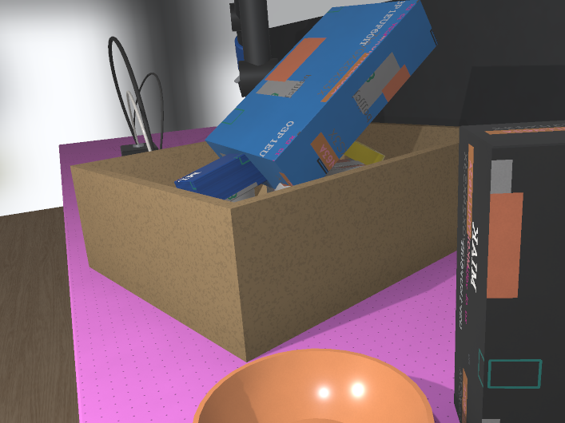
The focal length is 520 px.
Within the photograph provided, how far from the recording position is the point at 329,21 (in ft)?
2.024

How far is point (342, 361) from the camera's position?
33.0cm

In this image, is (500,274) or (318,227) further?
(318,227)

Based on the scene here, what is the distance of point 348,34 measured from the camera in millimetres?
568

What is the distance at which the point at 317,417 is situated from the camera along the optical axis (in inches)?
12.54

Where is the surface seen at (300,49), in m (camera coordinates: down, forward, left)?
(-0.191, 0.610, -0.022)

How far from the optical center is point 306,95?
0.528 meters

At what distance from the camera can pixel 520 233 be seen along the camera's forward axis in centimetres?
22.3

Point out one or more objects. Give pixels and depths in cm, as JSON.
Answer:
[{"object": "box", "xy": [326, 90], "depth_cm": 51.2}]

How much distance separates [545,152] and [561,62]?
694mm

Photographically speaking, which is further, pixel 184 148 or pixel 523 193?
pixel 184 148

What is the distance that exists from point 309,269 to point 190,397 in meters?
0.133

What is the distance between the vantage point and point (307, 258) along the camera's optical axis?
416 millimetres

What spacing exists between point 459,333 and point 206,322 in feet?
0.679

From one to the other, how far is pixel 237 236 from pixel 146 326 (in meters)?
0.152

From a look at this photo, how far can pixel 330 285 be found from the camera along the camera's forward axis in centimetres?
44.0

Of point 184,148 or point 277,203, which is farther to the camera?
point 184,148

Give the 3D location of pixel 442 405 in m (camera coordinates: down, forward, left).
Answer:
(0.122, 0.327, -0.101)
